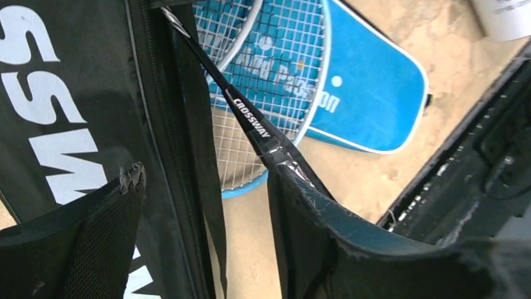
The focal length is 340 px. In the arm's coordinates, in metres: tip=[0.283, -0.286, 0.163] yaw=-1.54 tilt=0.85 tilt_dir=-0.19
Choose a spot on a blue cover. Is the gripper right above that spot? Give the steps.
Blue cover: pixel (374, 93)
Going straight down, the gripper lands at: (185, 147)
Error right in the image: about 0.180 m
Error up in the image: about 0.045 m
Image right, in the arm's axes = (cos(yaw), sin(yaw)) = (cos(-1.54), sin(-1.54)) = (0.031, -1.000)
Image up, in the arm's axes = (-sin(yaw), cos(yaw)) = (1.000, 0.031)
Move = error right * image right + error up * image up = 0.180 * (0.031, -1.000) + 0.045 * (1.000, 0.031) = (0.051, -0.179) m
New position = tip + move = (0.283, -0.286) + (0.051, -0.179) = (0.334, -0.465) m
Length of the move = sqrt(0.051^2 + (-0.179)^2) = 0.186 m
Lined up (within 0.02 m)? 0.186 >= 0.02, so no
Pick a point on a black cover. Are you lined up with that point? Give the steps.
Black cover: pixel (35, 46)
Going straight down, the gripper lands at: (185, 147)
Error right in the image: about -0.104 m
Error up in the image: about 0.072 m
Image right, in the arm's axes = (cos(yaw), sin(yaw)) = (cos(-1.54), sin(-1.54)) = (0.031, -1.000)
Image up, in the arm's axes = (-sin(yaw), cos(yaw)) = (1.000, 0.031)
Move = error right * image right + error up * image up = -0.104 * (0.031, -1.000) + 0.072 * (1.000, 0.031) = (0.069, 0.106) m
New position = tip + move = (0.283, -0.286) + (0.069, 0.106) = (0.352, -0.180) m
Length of the move = sqrt(0.069^2 + 0.106^2) = 0.126 m
Lined up (within 0.02 m)? 0.126 >= 0.02, so no
